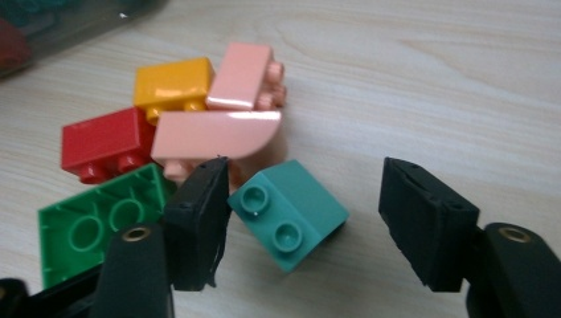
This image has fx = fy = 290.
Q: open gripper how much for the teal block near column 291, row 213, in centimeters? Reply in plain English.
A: The breadth of the teal block near column 291, row 213 is about 2.7 cm.
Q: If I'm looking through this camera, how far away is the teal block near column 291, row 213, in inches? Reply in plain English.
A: The teal block near column 291, row 213 lies at roughly 3.6 in from the camera.
